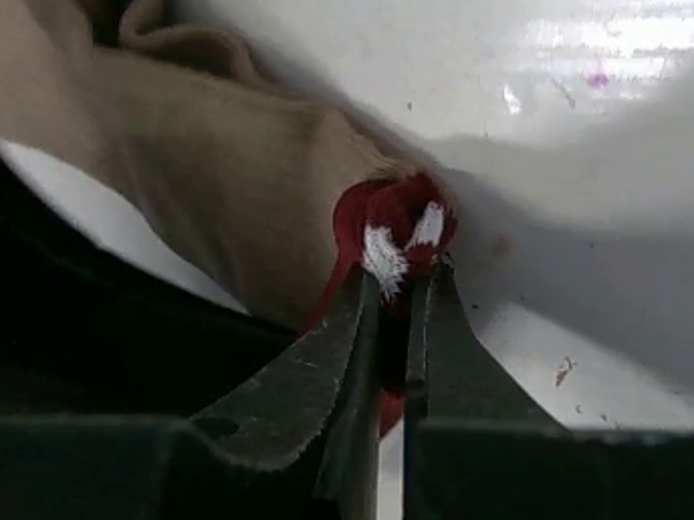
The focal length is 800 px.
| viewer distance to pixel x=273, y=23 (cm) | 15.8 |
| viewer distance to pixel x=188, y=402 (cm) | 18.8 |
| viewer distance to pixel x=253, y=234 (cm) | 18.5 |
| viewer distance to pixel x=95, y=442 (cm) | 3.6 |
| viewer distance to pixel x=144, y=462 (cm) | 3.5 |
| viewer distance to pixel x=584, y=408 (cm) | 14.8 |
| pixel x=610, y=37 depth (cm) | 10.4 |
